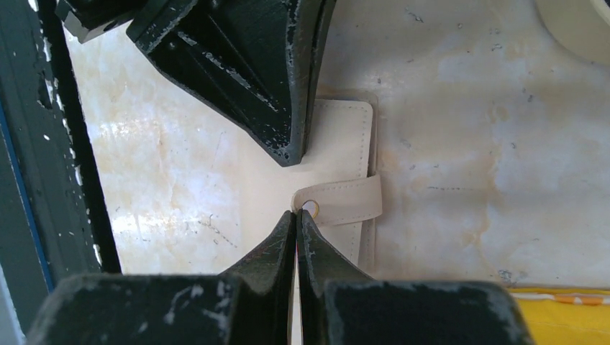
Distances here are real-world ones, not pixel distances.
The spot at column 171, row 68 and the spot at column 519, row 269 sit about 18.9 centimetres from each other.
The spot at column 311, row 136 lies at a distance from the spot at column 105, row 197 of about 17.6 centimetres.
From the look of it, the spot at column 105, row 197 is 23.4 centimetres from the camera.
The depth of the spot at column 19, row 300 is 27.9 centimetres.
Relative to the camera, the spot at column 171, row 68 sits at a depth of 12.1 centimetres.
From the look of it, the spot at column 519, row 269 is 15.7 centimetres from the camera.
